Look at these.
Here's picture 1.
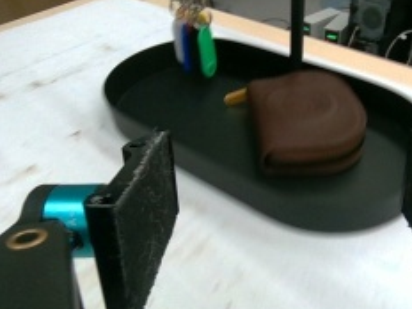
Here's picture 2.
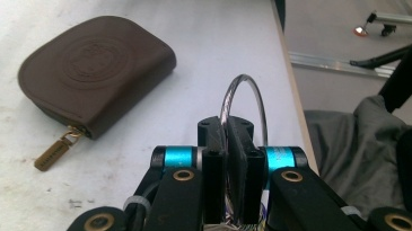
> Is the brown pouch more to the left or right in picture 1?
right
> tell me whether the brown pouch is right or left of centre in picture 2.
left
